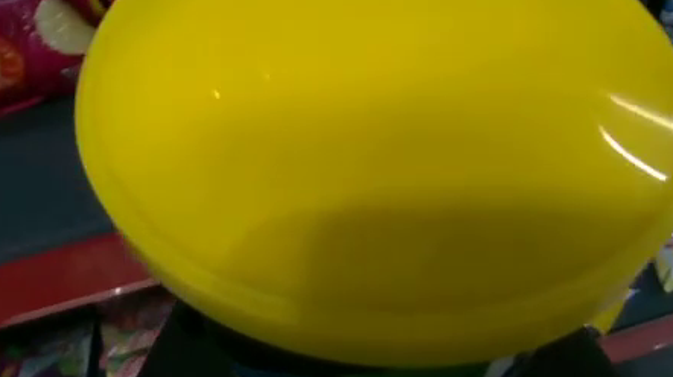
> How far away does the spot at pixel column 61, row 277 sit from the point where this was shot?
11.6 inches.
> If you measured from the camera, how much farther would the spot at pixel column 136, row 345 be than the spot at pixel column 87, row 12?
9.0 inches.
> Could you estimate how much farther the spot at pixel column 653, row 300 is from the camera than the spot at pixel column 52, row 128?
10.9 inches.
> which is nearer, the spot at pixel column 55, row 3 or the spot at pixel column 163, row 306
The spot at pixel column 55, row 3.
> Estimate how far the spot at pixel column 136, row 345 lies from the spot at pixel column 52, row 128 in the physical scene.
14.9 inches.
